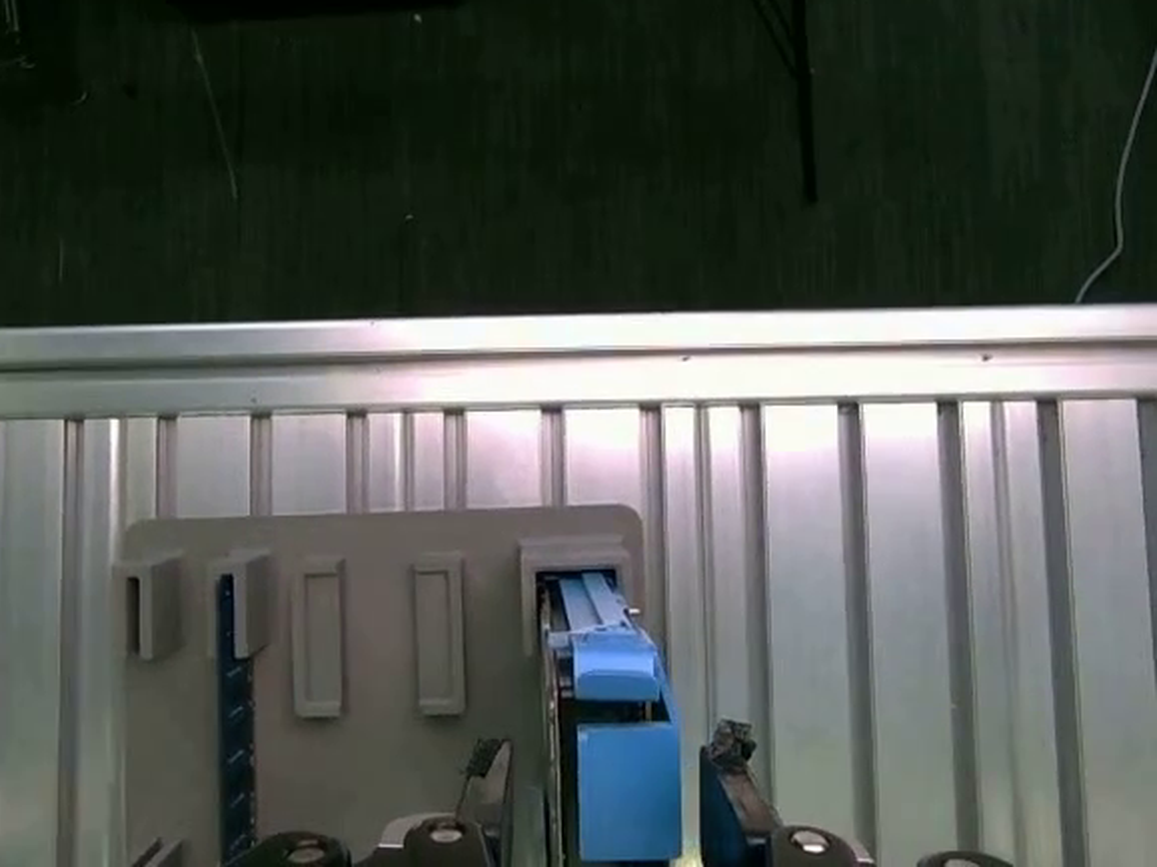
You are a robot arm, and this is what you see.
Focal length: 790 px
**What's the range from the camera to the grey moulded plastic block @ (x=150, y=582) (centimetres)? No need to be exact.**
29 cm.

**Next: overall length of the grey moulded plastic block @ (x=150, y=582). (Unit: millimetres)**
37 mm.

